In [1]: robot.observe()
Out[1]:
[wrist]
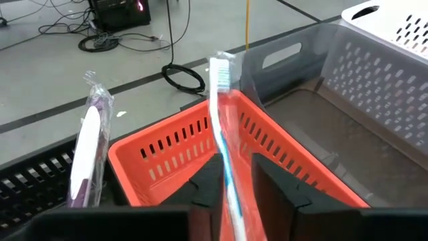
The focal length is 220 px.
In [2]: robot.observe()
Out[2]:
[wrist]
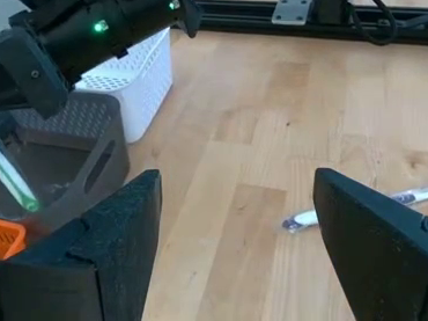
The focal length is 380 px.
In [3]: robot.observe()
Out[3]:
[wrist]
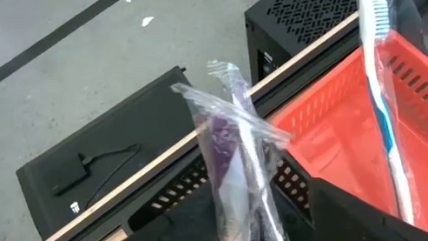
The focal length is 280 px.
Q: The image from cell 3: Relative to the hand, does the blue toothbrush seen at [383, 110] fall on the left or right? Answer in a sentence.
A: Measured against the claw, the blue toothbrush seen at [383, 110] lies right.
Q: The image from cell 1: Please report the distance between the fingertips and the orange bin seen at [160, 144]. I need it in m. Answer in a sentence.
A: The distance from the fingertips to the orange bin seen at [160, 144] is 0.080 metres.
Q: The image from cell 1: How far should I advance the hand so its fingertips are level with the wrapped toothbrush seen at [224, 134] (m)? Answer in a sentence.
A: Only counting the approach direction, the wrapped toothbrush seen at [224, 134] is forward of the fingertip plane by 0.055 metres.
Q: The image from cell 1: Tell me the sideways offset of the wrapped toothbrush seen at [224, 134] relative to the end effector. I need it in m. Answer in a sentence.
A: The left/right gap between the gripper fingers and the wrapped toothbrush seen at [224, 134] measures 0.004 metres to the left.
